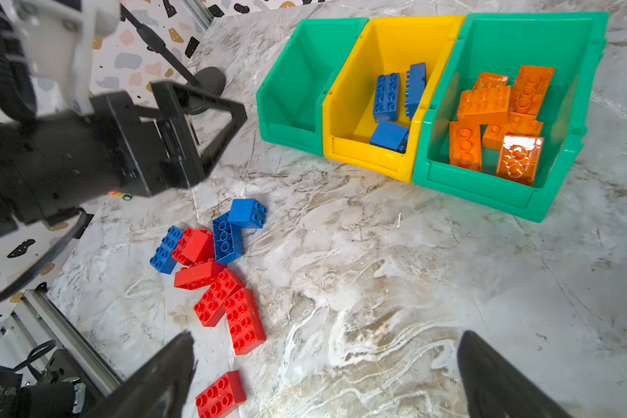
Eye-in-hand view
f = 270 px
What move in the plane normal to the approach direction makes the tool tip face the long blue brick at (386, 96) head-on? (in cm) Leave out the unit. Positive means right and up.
+8.0, +3.5
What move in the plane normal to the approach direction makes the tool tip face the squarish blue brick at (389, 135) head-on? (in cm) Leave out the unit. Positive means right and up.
+7.4, +0.2
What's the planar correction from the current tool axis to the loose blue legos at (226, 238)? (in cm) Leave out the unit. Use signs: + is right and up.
-14.9, -14.1
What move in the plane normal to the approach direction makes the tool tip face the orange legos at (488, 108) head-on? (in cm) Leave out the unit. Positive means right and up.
+17.0, +3.6
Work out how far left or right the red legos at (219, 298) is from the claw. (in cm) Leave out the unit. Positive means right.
-13.9
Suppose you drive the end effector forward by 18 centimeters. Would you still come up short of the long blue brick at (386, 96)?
yes
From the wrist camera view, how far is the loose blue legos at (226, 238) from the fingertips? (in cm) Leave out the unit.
33.2
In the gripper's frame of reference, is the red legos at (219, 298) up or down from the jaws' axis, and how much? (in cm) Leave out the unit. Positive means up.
-17.8
